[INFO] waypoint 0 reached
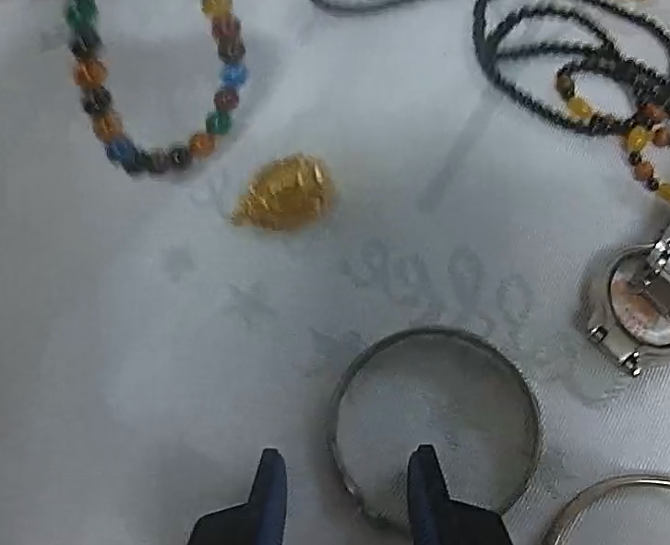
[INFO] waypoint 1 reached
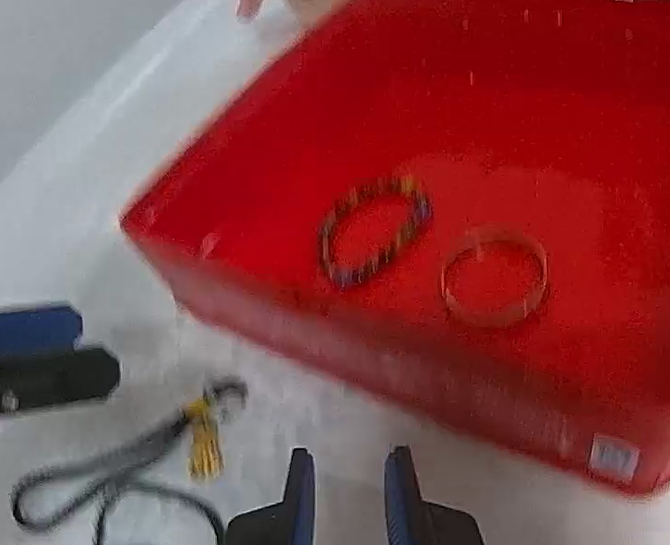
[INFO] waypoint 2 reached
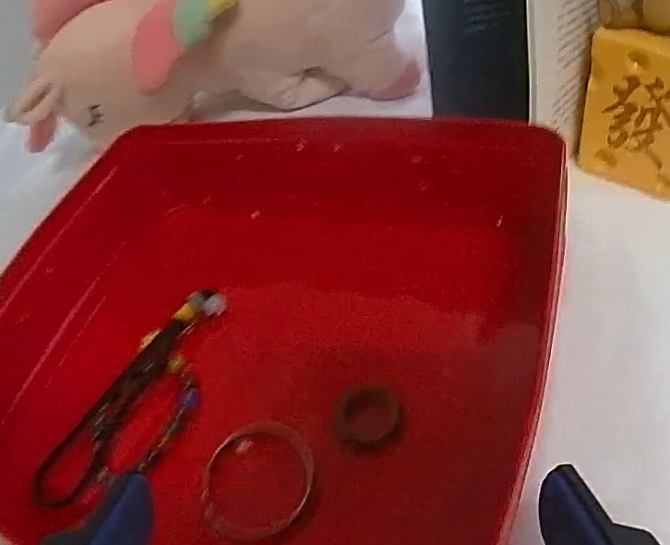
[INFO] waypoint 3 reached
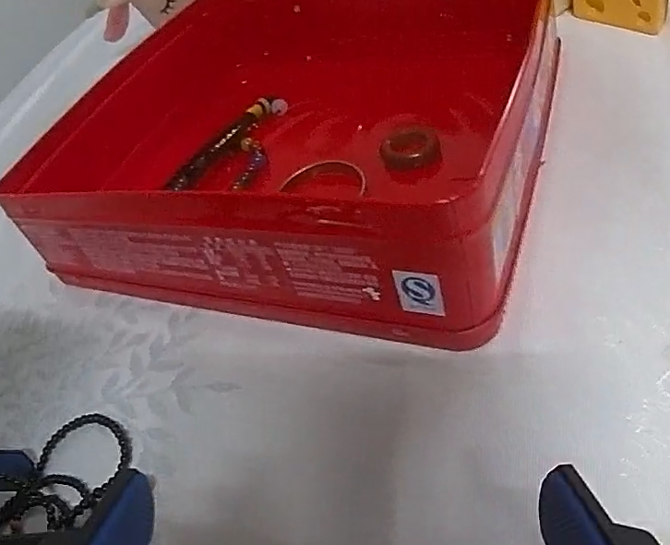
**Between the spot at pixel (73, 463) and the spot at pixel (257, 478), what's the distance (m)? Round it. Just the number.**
0.09

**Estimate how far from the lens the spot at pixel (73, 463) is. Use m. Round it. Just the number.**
0.21

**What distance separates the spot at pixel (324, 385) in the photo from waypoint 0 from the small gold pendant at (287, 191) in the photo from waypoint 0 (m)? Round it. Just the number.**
0.05

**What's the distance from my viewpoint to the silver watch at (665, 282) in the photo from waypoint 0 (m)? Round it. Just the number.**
0.10

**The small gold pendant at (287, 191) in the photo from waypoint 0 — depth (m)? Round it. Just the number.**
0.14

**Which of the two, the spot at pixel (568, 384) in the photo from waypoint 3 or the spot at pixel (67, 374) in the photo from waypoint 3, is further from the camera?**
spot at pixel (67, 374) in the photo from waypoint 3

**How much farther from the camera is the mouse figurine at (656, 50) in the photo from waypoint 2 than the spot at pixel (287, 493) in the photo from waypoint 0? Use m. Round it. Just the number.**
0.12

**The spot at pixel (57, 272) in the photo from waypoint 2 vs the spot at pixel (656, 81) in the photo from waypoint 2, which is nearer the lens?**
spot at pixel (656, 81) in the photo from waypoint 2

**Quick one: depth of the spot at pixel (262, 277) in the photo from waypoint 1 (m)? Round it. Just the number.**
0.19

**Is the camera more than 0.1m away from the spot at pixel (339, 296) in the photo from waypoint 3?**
yep

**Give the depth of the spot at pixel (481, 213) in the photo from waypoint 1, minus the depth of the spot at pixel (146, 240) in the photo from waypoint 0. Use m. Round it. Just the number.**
0.12

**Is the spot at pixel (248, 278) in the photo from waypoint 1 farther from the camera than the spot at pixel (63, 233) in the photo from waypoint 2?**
nope

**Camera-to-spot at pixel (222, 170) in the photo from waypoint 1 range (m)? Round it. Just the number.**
0.30

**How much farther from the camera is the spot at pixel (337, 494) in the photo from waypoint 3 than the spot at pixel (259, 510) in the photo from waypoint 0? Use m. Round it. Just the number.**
0.08

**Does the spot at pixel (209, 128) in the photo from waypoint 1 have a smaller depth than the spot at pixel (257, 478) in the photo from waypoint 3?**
nope

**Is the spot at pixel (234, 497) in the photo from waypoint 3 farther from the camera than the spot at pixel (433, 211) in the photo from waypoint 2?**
nope

